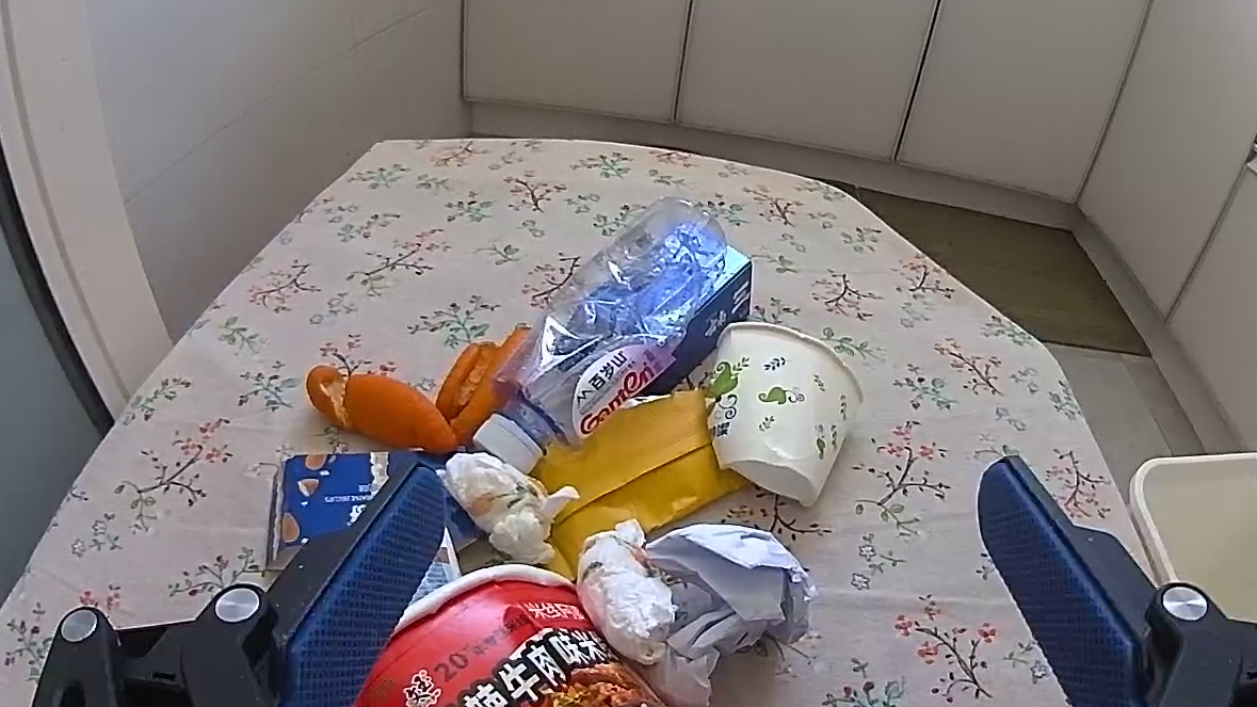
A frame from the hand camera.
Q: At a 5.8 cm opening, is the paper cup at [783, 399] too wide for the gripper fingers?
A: yes
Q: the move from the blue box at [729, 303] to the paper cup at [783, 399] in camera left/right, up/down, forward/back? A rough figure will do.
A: right 2 cm / down 4 cm / back 9 cm
